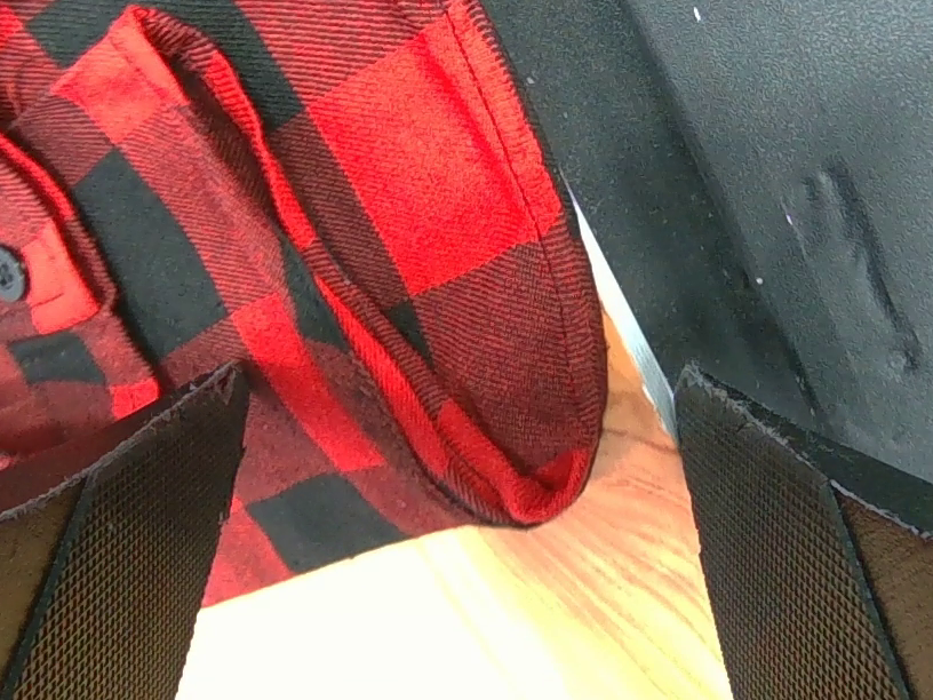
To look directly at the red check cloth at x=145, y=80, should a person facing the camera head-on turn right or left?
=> right
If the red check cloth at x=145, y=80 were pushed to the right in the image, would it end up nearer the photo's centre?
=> yes
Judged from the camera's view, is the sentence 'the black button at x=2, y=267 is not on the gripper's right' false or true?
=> true
